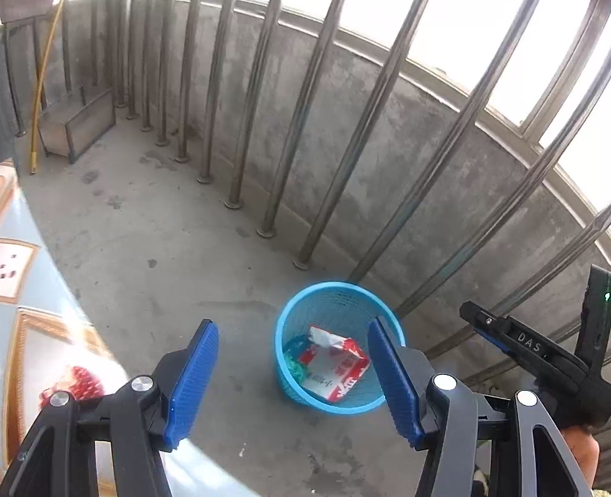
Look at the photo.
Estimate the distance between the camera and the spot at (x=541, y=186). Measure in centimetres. 45
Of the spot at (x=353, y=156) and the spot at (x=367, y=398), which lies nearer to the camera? spot at (x=367, y=398)
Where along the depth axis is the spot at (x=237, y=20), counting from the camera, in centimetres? 67
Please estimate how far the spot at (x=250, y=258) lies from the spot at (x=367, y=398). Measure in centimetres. 49
